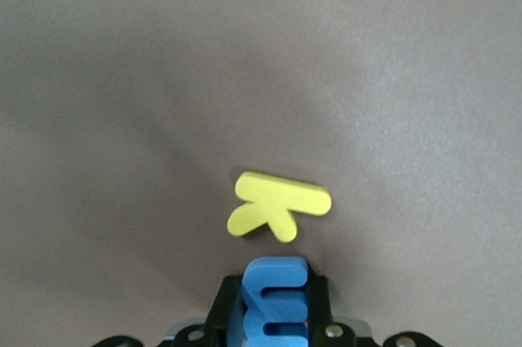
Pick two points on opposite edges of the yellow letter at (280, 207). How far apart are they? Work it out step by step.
Real size ≈ 2.1 cm
Edge pixels: (274, 236), (286, 179)
Apparent size = √((286 - 274)² + (236 - 179)²) = 58 px
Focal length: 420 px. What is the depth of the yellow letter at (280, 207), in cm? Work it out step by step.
Distance = focal length · real size / apparent size = 420 · 2.1 / 58 = 15.2 cm
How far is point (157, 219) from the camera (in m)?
0.153
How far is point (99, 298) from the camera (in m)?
0.157
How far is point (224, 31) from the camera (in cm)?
14.3
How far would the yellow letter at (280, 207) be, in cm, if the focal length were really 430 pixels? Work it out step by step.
Distance = focal length · real size / apparent size = 430 · 2.1 / 58 = 15.6 cm
